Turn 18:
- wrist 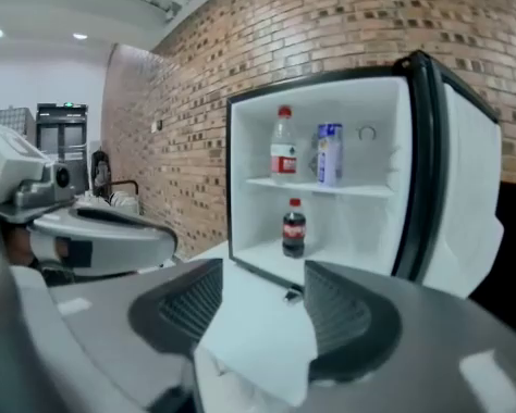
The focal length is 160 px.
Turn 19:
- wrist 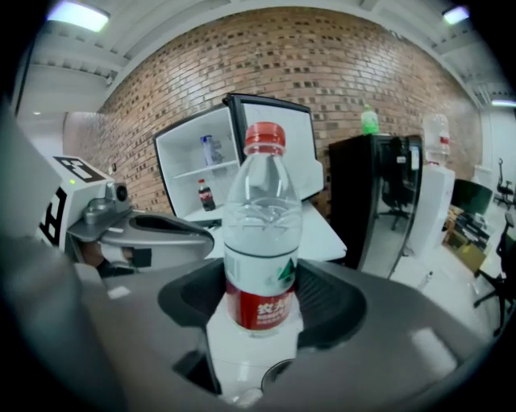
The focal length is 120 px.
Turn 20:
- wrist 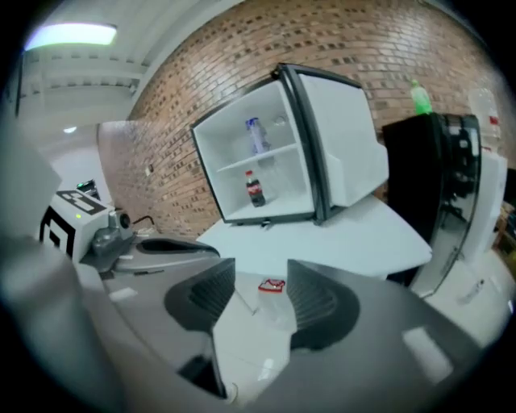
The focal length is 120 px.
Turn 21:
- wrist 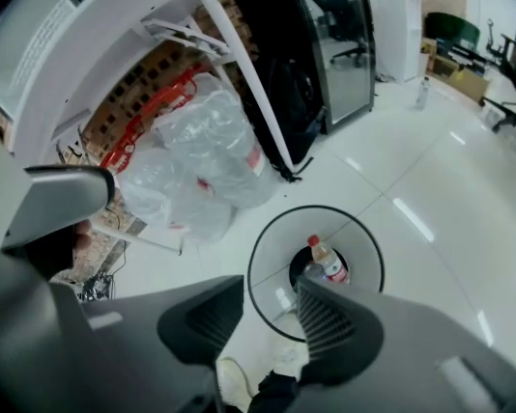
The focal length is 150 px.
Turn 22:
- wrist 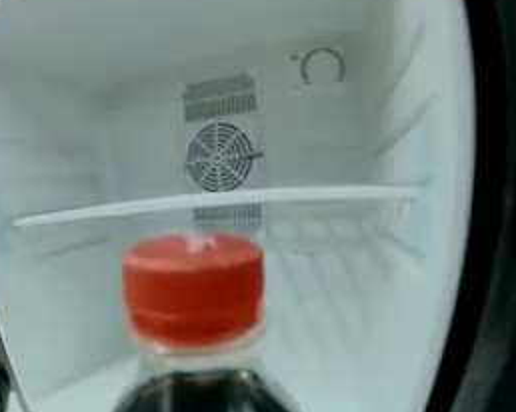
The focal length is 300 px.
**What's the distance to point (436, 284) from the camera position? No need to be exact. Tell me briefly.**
Close to 15 cm.

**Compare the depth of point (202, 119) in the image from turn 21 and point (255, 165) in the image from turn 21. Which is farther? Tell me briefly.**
Point (255, 165) in the image from turn 21 is the farther one.

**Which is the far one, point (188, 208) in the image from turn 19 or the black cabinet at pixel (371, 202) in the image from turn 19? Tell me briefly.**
Point (188, 208) in the image from turn 19 is further away.

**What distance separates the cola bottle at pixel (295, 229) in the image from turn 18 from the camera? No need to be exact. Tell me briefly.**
I'd say 40 cm.

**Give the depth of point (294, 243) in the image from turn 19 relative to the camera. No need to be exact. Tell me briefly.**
The camera is 7 cm from point (294, 243) in the image from turn 19.

